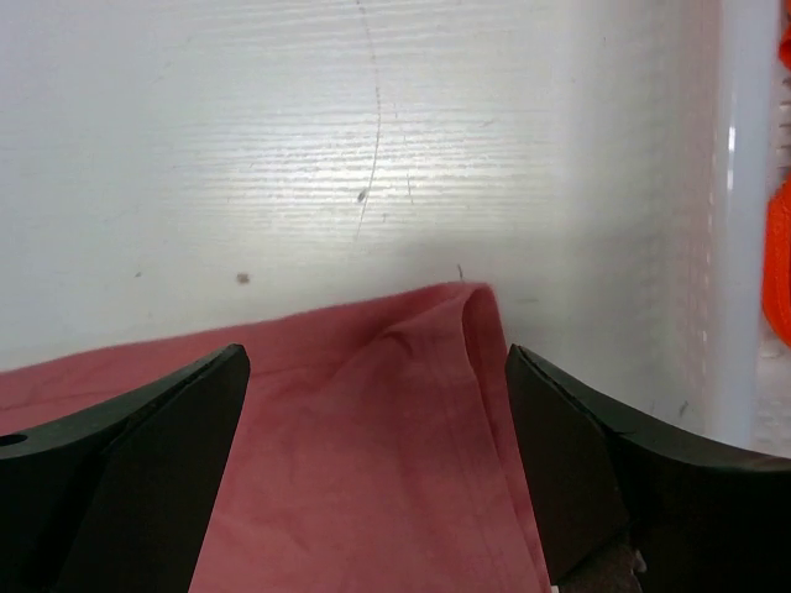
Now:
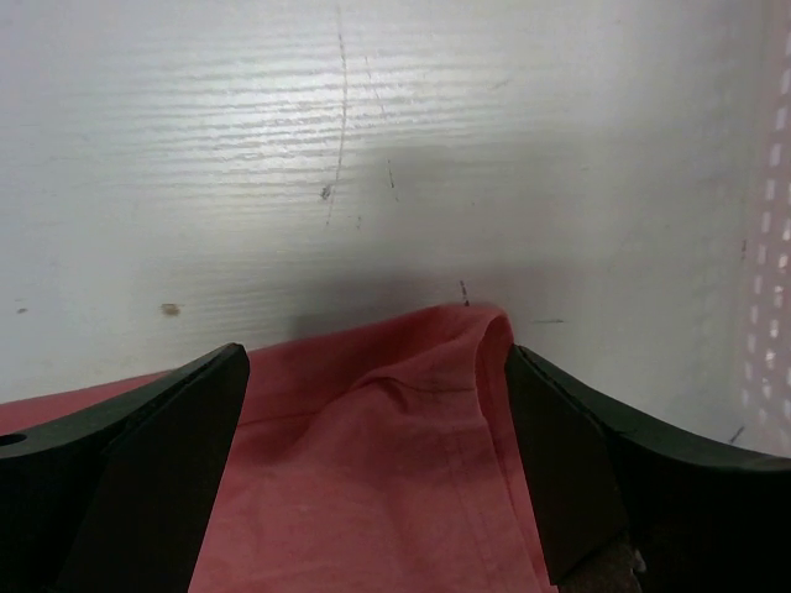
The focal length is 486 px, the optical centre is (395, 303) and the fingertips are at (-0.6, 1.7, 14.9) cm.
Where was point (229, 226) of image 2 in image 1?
[290, 218]
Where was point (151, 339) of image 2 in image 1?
[227, 300]
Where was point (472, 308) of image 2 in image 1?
[467, 285]
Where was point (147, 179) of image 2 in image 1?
[235, 183]
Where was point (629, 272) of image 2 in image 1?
[589, 262]
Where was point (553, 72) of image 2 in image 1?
[526, 115]
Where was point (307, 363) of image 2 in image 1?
[337, 323]
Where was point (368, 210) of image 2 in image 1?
[391, 209]
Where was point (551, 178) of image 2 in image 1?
[526, 189]
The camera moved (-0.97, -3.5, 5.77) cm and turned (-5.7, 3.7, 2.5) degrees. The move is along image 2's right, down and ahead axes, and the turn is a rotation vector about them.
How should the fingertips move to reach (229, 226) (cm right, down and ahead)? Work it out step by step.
Match in image 1: (290, 218)
Lens distortion: small
Without the rotation = (290, 218) rotated by (5.7, -3.7, -2.5) degrees = (249, 171)
Parallax in y = 171 - 226 = -55 px
Pixels from centre = 171 - 303 = -132 px
Depth = (focal length · move down - pixels from centre · move ahead) / parallax = (486 · (-3.5) - (-132) · 5.77) / (-55) = (-1701 - (-761.64)) / (-55) = -939.36 / (-55) = 17.1 cm
Right of the camera = (x - centre x) · depth / focal length = (229 - 395) · 17.1 / 486 = -5.8 cm
Down from the camera = (y - centre y) · depth / focal length = (226 - 303) · 17.1 / 486 = -2.7 cm
Offset = (right, down, depth) - fingertips = (-5.8, -2.7, 17.1) - (-0.6, 1.7, 14.9) = (-5.2, -4.4, 2.2) cm
Between the fingers? no
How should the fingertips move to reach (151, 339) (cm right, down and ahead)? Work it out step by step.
Match in image 1: (227, 300)
Lens distortion: small
Without the rotation = (227, 300) rotated by (5.7, -3.7, -2.5) degrees = (189, 259)
Parallax in y = 259 - 339 = -80 px
Pixels from centre = 259 - 303 = -44 px
Depth = (focal length · move down - pixels from centre · move ahead) / parallax = (486 · (-3.5) - (-44) · 5.77) / (-80) = (-1701 - (-253.88)) / (-80) = -1447.12 / (-80) = 18.1 cm
Right of the camera = (x - centre x) · depth / focal length = (151 - 395) · 18.1 / 486 = -9.1 cm
Down from the camera = (y - centre y) · depth / focal length = (339 - 303) · 18.1 / 486 = 1.3 cm
Offset = (right, down, depth) - fingertips = (-9.1, 1.3, 18.1) - (-0.6, 1.7, 14.9) = (-8.5, -0.4, 3.2) cm
Between the fingers? no
